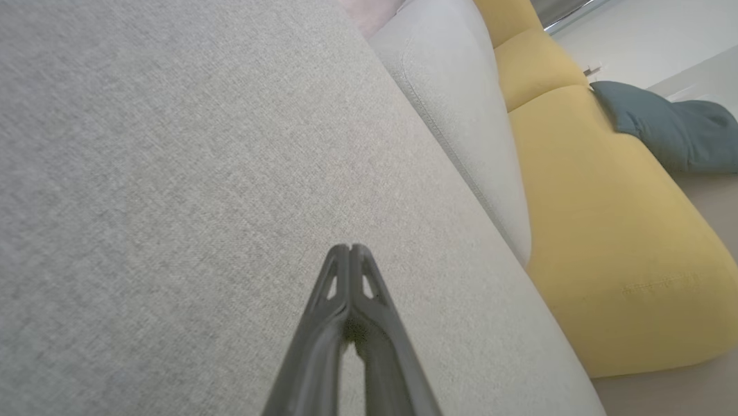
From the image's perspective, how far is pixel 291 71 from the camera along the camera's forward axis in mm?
225

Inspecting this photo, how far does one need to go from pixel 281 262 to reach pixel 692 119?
1482 mm

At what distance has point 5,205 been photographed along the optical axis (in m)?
0.092

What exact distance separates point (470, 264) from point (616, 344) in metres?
0.630

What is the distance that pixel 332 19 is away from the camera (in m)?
0.327

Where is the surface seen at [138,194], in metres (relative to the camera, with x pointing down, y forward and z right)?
(-0.005, 0.121, -0.086)

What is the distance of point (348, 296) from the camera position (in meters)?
0.079

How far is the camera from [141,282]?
0.112 metres

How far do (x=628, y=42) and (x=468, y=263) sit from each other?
2.462 meters

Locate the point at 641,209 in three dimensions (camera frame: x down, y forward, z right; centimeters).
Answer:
(0.3, 77.4, 60.6)

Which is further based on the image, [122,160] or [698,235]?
[698,235]

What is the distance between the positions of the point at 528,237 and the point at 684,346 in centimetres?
37.0

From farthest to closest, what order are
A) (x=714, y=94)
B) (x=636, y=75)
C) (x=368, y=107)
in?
(x=636, y=75) → (x=714, y=94) → (x=368, y=107)

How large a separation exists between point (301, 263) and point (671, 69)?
2.130 meters

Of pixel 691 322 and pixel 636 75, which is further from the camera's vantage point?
pixel 636 75

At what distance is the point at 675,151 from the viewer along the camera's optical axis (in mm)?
1049

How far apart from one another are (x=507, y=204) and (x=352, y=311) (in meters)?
0.705

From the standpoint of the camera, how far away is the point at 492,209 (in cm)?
68.6

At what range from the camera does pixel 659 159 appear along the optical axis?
1075 millimetres

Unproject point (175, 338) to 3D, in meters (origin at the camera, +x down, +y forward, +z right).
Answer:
(0.046, 0.114, -0.069)

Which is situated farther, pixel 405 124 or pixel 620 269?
pixel 620 269

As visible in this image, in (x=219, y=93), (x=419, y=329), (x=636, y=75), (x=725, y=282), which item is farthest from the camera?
(x=636, y=75)

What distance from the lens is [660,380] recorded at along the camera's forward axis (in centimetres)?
75.6
